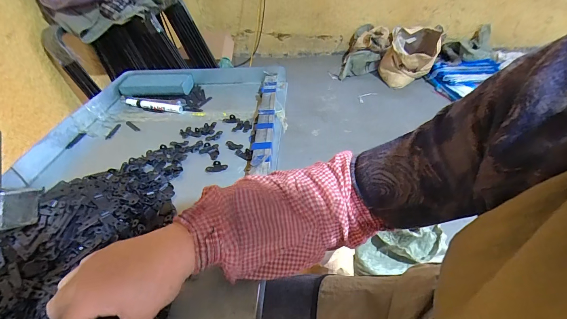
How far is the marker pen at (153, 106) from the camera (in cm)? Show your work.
Opposite edges: (124, 101), (183, 107)
Actual size across the view ≈ 12.7 cm
Size in the image = √((183 − 124)² + (107 − 101)²) = 59 px
Focal length ≈ 270 px
Distance = focal length × actual size / size in the image = 270 × 12.7 / 59 = 58.1 cm
